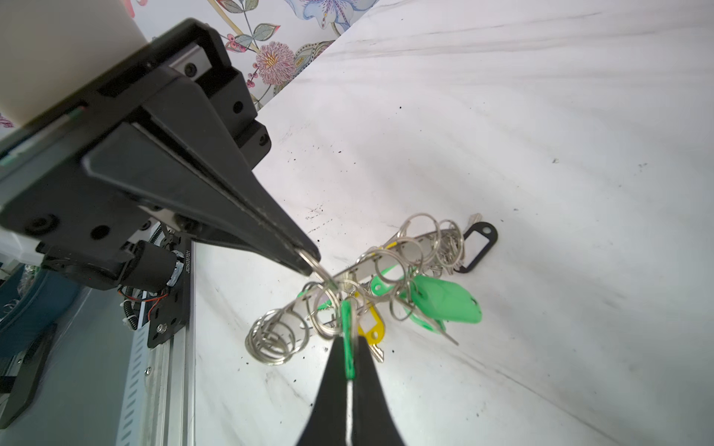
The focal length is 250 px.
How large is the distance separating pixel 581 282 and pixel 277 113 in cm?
50.6

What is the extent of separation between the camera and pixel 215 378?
0.274m

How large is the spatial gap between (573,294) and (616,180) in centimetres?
9.0

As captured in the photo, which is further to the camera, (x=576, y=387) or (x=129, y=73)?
(x=576, y=387)

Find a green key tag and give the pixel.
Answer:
(349, 353)

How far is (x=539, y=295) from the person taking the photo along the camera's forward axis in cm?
17.5

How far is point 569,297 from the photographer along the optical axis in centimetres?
16.8

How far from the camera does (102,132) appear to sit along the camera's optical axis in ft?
0.265

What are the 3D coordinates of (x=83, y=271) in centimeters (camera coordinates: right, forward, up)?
(-30.7, 29.0, -6.7)

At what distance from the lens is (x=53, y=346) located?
0.498 metres

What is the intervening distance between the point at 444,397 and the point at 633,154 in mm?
220

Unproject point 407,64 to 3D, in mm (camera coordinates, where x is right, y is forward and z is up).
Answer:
(91, 376, 207)

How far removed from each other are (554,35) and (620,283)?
25.7 cm

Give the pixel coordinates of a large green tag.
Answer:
(445, 301)

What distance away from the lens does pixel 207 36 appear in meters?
0.111

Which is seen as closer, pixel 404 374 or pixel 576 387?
pixel 576 387

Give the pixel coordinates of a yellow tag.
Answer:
[372,327]

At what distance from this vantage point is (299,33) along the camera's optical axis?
21.94 inches

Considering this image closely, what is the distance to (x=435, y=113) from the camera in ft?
0.990

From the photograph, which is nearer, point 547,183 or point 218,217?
point 218,217
